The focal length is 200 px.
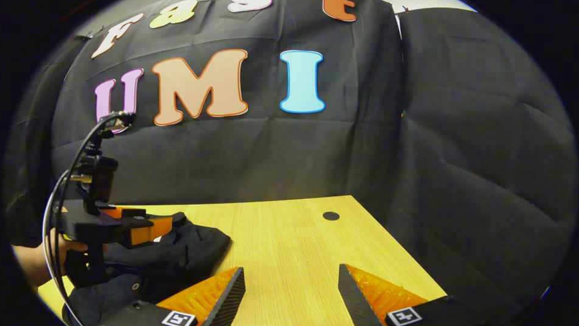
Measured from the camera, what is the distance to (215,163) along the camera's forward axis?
716mm

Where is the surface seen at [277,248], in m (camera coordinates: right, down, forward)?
(-0.030, 0.234, 0.445)

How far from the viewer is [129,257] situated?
305 millimetres

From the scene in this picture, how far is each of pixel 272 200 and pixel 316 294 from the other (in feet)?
1.657

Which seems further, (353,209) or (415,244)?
(415,244)

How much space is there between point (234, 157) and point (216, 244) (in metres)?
0.386

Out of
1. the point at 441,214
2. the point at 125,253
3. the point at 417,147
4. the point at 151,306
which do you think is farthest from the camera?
the point at 417,147

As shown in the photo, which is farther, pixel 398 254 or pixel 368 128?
pixel 368 128

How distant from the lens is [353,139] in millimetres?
768

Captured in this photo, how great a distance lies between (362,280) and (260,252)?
0.378 meters

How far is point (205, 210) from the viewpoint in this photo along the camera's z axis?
652 mm

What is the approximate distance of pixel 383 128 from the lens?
0.785 m

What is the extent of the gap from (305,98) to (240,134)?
278 mm

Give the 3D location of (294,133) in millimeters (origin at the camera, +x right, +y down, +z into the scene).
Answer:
(20, -127, 731)

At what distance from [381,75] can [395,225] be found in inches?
32.18

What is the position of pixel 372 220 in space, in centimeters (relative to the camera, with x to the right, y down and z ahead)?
(27.0, 20.0, 58.0)

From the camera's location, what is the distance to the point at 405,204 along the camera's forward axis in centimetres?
82.6

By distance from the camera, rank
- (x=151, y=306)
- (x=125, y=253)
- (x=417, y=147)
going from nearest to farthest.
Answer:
(x=151, y=306)
(x=125, y=253)
(x=417, y=147)

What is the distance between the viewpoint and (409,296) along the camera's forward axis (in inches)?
2.91

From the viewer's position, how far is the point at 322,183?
78.8cm

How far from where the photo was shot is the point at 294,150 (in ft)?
2.445

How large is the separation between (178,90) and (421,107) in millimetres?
961

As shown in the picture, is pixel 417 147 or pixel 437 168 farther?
pixel 417 147
